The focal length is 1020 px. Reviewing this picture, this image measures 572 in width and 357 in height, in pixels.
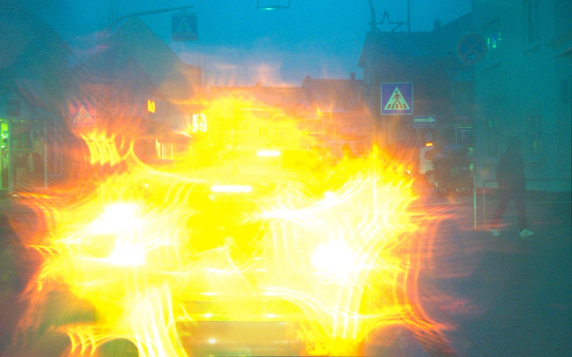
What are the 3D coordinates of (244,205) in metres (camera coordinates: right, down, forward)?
(-0.25, 0.19, 6.26)

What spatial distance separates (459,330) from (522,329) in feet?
1.75

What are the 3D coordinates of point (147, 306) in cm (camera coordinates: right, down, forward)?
(-81, 78, 604)

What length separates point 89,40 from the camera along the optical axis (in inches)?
1200

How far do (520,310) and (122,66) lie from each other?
1087 inches

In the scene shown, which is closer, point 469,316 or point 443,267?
point 469,316

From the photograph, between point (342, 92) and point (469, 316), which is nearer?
point (469, 316)

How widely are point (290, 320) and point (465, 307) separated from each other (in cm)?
452

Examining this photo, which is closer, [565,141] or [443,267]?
[443,267]

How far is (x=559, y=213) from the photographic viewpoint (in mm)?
22848

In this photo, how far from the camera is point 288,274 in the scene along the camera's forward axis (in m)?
5.99

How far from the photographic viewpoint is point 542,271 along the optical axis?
12.6 meters

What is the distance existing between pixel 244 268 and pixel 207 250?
242mm

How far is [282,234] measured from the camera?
19.8 feet

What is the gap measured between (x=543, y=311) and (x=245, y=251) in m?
4.41

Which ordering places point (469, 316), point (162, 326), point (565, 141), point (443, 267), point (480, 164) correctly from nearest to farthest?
1. point (162, 326)
2. point (469, 316)
3. point (443, 267)
4. point (565, 141)
5. point (480, 164)

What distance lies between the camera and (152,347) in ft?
19.6

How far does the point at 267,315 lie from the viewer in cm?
597

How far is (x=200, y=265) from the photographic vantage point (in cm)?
597

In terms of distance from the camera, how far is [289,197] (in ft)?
21.4

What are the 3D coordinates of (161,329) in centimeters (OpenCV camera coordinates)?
(-72, 90, 598)

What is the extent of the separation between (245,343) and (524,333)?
341 cm

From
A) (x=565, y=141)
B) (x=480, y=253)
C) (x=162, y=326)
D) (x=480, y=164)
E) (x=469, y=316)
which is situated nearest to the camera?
(x=162, y=326)
